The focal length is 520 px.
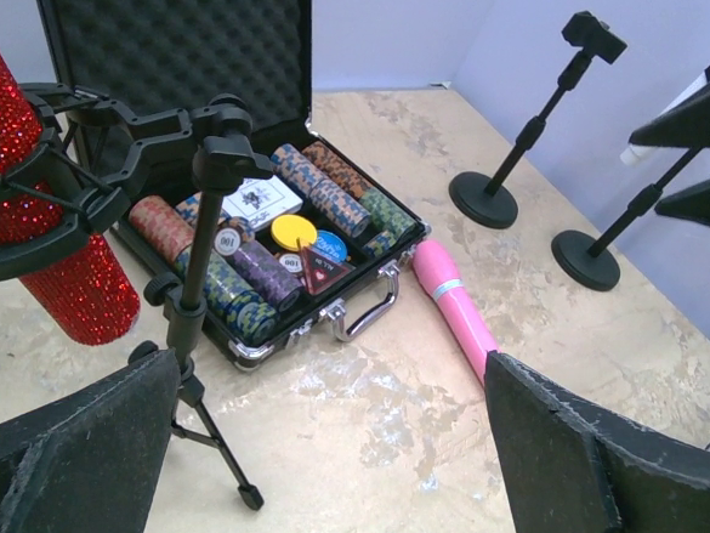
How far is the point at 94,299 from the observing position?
9.36 inches

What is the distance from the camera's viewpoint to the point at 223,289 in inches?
17.89

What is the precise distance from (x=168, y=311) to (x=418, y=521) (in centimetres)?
27.6

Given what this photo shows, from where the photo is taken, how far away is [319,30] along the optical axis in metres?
0.779

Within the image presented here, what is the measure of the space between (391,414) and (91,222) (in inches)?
14.30

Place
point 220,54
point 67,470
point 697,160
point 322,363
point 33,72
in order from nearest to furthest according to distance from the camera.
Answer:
1. point 67,470
2. point 322,363
3. point 220,54
4. point 33,72
5. point 697,160

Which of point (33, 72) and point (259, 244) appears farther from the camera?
point (33, 72)

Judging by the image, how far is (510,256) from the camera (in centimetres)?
71.6

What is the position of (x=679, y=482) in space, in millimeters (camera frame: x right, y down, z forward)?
(39, 26, 61)

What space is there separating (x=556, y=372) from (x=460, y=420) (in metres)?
0.163

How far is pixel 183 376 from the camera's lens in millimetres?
334

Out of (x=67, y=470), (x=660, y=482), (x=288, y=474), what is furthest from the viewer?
(x=288, y=474)

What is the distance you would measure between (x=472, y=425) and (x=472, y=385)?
0.047 metres

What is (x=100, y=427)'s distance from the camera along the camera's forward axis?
10.0 cm

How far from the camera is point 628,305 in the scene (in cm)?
74.1

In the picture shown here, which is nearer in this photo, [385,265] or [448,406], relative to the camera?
[448,406]

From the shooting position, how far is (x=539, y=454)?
104 millimetres

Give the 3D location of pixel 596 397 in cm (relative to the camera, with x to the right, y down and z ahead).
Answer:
(27.9, 15.1, 59.5)

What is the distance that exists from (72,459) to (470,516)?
0.425 m

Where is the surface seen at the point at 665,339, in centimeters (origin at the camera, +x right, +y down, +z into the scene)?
(43.6, 10.2, 72.1)

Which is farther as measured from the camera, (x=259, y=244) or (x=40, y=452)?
(x=259, y=244)

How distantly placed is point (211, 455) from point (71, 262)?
0.238 m

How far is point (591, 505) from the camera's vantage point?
0.269 feet
